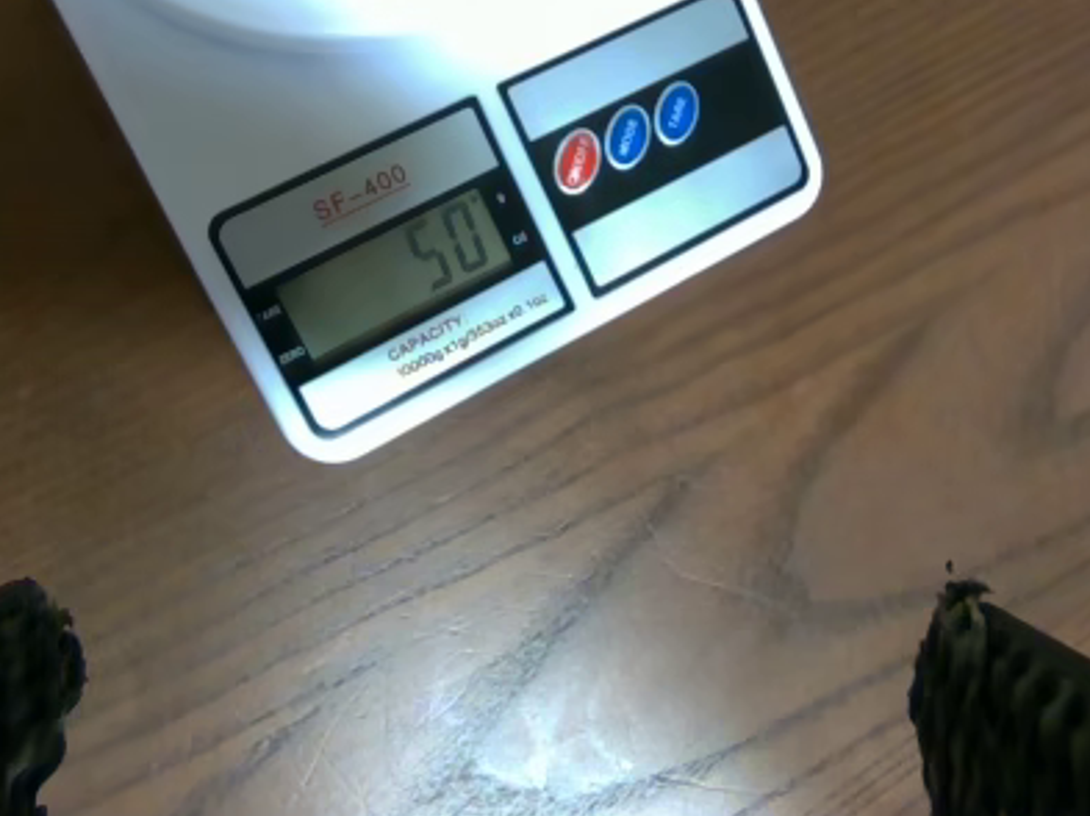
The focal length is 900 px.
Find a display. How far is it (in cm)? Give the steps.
Pixel: (381, 284)
Edges: (294, 327), (495, 226)
Span in the image = √((495 - 294)² + (327 - 226)²) = 225 px
Physical span ≈ 5.1 cm
Depth = focal length × physical span / span in the image = 900 × 5.1 / 225 = 20.4 cm
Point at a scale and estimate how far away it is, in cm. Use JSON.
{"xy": [467, 137], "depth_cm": 20.7}
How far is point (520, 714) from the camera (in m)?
0.22
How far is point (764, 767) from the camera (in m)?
0.24
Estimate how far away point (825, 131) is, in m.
0.25
